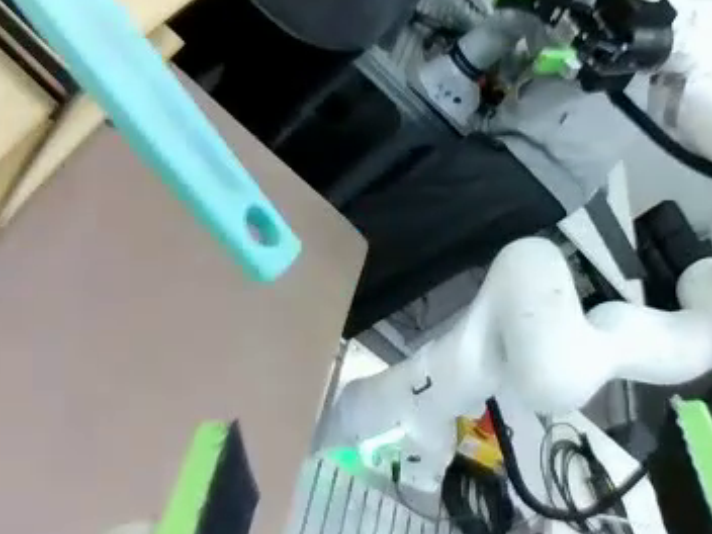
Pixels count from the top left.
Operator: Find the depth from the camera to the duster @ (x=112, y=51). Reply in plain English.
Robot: I'd estimate 8.1 inches.
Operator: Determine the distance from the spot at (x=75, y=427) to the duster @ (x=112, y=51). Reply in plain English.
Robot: It comes to 20.6 inches.
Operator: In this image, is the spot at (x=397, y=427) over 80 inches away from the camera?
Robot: no
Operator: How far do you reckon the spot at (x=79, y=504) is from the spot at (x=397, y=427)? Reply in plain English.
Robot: Roughly 20.8 inches in a straight line.
